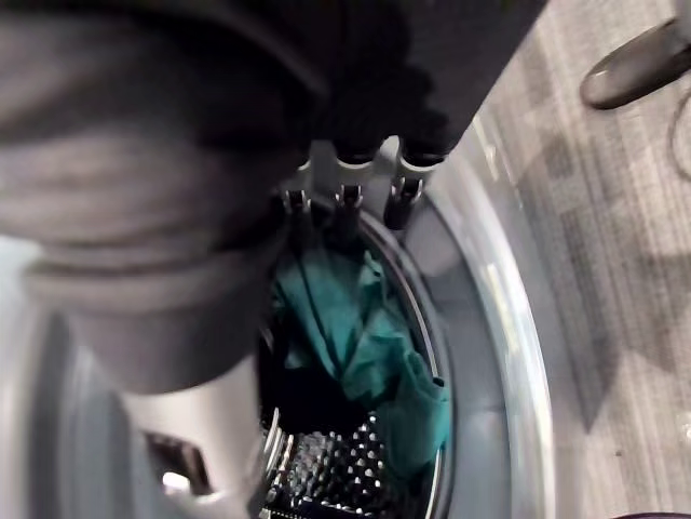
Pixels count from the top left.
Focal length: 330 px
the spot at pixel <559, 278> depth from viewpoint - 19.2 inches.
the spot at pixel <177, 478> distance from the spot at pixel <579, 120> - 23.2 inches.
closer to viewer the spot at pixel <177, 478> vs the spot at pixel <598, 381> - The spot at pixel <177, 478>.
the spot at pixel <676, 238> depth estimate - 15.8 inches.
